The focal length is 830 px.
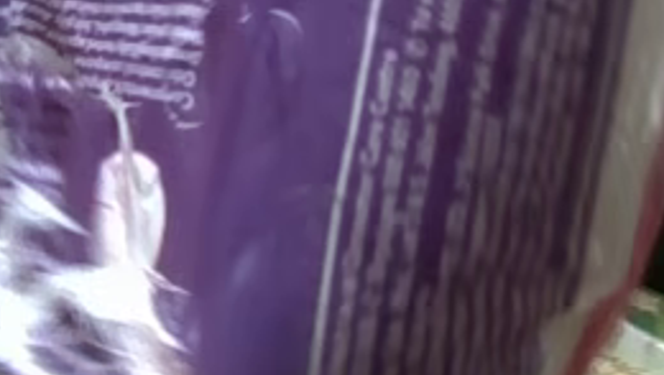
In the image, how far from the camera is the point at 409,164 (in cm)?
6.7

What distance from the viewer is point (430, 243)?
67 mm

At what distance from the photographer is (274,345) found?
7.0 cm

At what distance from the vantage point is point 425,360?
6.7 centimetres

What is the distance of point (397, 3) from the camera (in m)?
0.067

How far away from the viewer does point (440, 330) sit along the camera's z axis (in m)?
0.067

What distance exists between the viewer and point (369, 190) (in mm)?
67

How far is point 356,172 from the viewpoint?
2.65 inches
